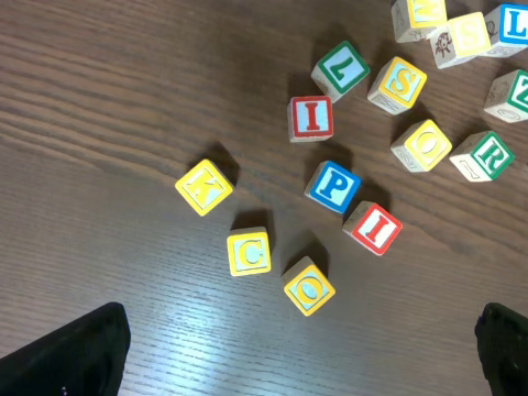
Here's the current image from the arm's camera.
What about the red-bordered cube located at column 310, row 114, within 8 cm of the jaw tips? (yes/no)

no

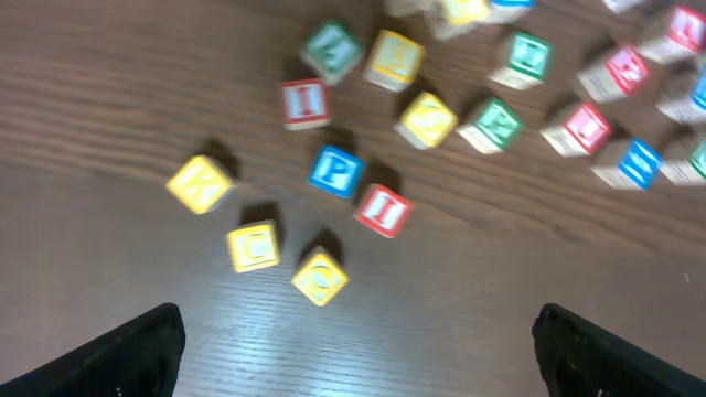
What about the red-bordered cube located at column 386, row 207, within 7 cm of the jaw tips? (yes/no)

no

